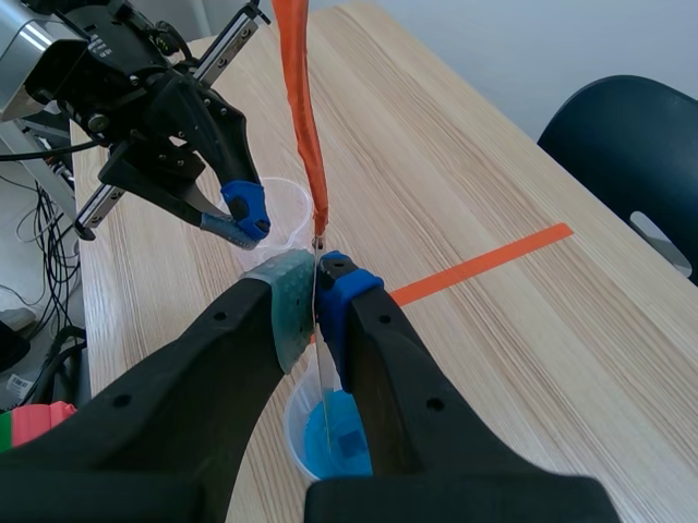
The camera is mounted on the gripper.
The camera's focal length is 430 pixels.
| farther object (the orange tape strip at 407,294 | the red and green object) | the orange tape strip |
